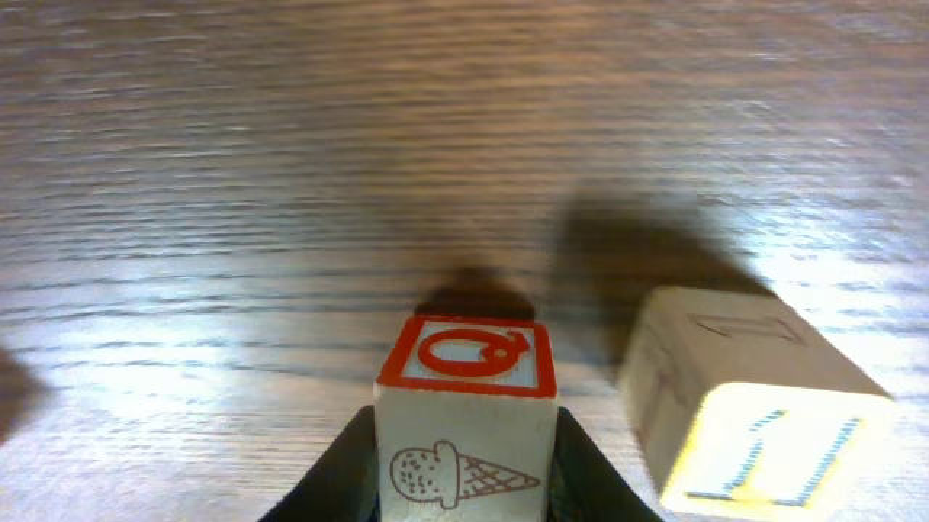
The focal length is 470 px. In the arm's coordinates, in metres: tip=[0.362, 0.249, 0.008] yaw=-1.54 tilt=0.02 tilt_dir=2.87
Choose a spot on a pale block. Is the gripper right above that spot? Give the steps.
Pale block: pixel (466, 390)
Spot straight below the gripper: (459, 431)
Error right in the picture ≈ 0.002 m
Error up in the picture ≈ 0.021 m
Picture right, in the arm's axes = (cos(yaw), sin(yaw)) = (cos(-1.54), sin(-1.54)) = (0.031, -1.000)
Picture up, in the arm's axes = (-sin(yaw), cos(yaw)) = (1.000, 0.031)
Move = error right × picture right + error up × picture up = 0.002 × (0.031, -1.000) + 0.021 × (1.000, 0.031) = (0.021, -0.001) m
New position = tip + move = (0.362, 0.249) + (0.021, -0.001) = (0.383, 0.248) m
Length of the move = √(0.021² + (-0.001)²) = 0.021 m
Lined up (within 0.02 m)? 0.021 ≥ 0.02, so no
